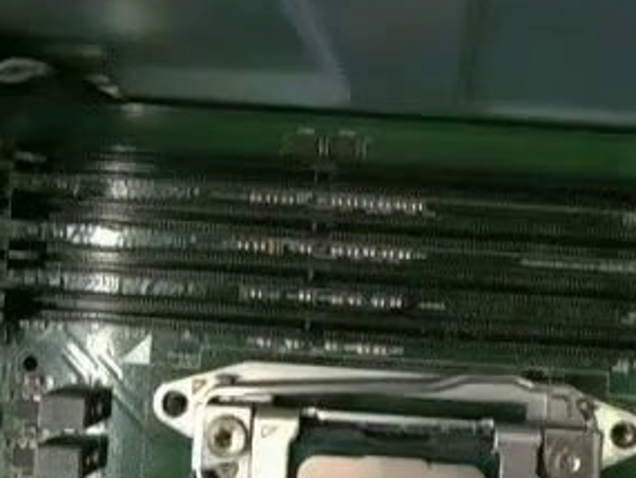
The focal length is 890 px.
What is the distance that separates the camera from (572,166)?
0.595 ft

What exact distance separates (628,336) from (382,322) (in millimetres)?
51

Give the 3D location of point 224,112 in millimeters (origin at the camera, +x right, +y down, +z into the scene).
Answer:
(-20, -27, 193)

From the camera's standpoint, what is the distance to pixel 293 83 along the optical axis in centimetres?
17.6

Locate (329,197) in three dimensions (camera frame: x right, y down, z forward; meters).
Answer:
(0.003, -0.009, 0.188)

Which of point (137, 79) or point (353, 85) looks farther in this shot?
point (137, 79)

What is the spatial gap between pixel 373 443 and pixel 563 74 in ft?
0.281

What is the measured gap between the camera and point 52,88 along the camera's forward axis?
195mm

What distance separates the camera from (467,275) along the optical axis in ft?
0.602

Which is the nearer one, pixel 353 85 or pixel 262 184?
pixel 353 85

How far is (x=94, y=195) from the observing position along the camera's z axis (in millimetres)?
194

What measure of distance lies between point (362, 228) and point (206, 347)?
1.65 inches

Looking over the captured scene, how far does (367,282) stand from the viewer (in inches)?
7.34

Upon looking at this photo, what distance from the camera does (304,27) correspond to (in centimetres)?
13.0

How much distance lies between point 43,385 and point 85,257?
29 millimetres

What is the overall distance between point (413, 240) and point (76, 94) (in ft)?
0.260

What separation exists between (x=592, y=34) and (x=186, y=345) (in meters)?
0.112

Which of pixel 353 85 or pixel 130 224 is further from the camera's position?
pixel 130 224

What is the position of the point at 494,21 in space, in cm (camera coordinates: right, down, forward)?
(2.3, -2.9, 11.5)

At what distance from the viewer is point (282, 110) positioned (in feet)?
0.628

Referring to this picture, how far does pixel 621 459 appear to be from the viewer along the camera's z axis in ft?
0.591
